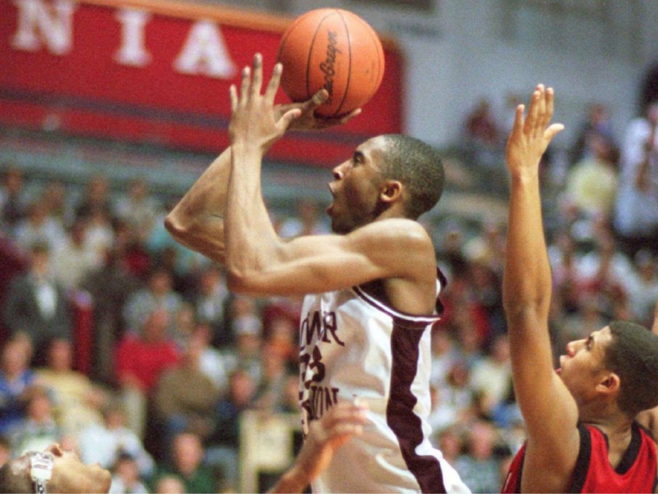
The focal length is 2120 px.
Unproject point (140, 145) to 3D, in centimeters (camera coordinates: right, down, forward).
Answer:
(-226, -121, 2541)

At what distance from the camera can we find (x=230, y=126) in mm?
6225

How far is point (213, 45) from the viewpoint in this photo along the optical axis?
25.8 metres

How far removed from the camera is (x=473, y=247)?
24481 millimetres

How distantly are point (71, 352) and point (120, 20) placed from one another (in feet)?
26.7

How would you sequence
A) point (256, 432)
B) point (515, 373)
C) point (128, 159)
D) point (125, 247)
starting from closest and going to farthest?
point (515, 373) < point (256, 432) < point (125, 247) < point (128, 159)

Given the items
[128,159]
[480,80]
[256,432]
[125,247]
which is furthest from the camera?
[480,80]

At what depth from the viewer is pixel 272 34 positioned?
1041 inches

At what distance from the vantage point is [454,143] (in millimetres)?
32335

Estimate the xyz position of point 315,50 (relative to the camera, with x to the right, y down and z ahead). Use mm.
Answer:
(-41, -620, 6684)

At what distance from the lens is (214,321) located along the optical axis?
19023 mm

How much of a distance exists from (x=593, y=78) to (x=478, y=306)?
1377cm

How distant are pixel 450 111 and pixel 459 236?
873cm

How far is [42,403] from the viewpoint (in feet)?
47.3

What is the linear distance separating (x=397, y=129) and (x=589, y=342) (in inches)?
849

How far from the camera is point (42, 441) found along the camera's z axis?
14253 mm

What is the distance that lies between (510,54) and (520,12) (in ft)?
2.69

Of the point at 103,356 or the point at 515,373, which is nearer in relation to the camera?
the point at 515,373

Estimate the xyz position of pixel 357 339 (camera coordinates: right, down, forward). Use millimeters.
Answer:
(82, 268, 6128)

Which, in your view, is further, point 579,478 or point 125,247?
point 125,247

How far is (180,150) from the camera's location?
25850 millimetres

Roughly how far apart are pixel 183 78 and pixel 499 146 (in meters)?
6.19

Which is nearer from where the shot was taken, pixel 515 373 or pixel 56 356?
pixel 515 373
